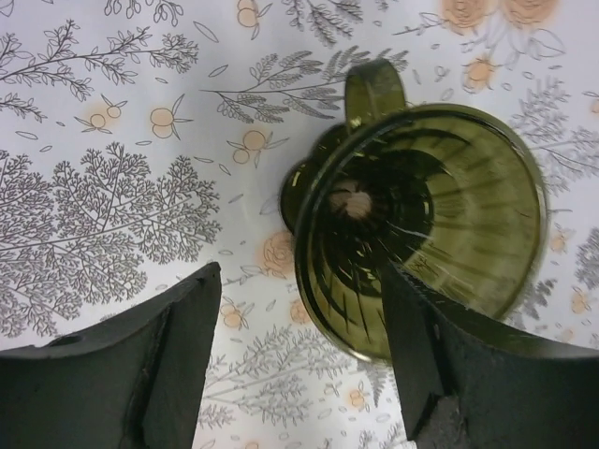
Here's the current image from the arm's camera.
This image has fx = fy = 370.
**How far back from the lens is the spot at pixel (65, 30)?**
approximately 0.168 m

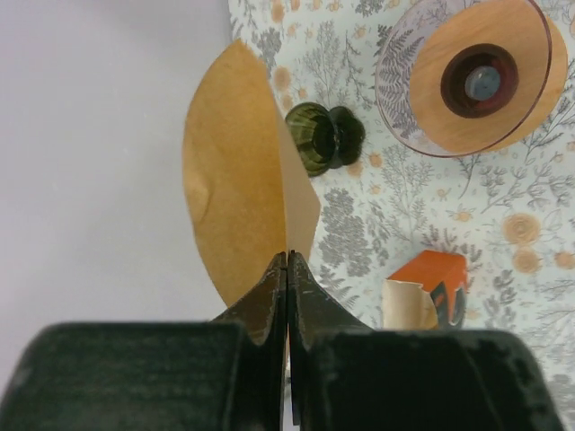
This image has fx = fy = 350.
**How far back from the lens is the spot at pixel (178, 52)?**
approximately 0.599 m

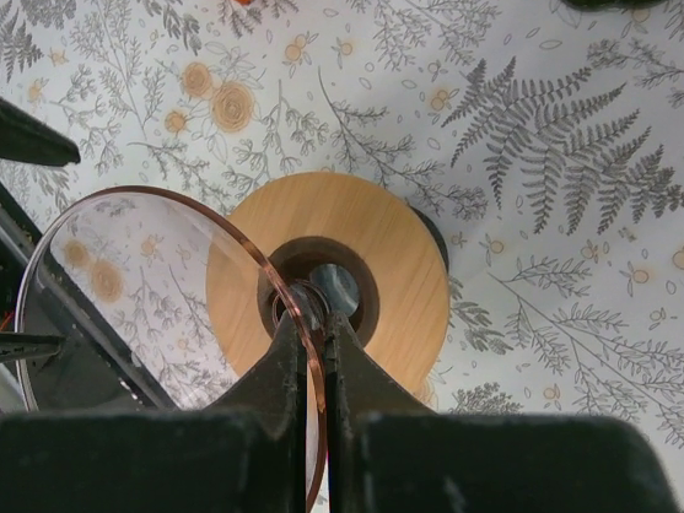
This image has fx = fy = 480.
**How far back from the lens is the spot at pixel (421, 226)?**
approximately 0.204 m

